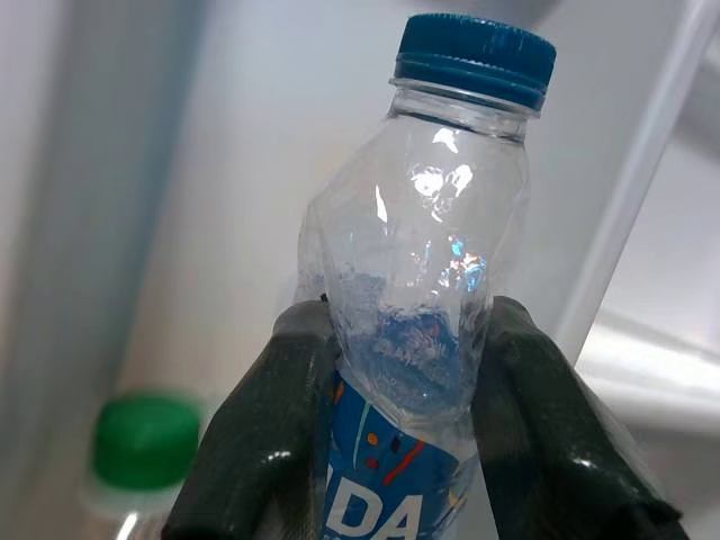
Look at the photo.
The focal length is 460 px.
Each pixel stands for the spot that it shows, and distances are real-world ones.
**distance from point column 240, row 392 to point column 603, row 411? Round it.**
~5 cm

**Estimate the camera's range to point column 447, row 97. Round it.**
~7 cm

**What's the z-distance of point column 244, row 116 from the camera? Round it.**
~15 cm

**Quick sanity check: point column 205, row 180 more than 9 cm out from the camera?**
yep

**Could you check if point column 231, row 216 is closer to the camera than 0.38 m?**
yep

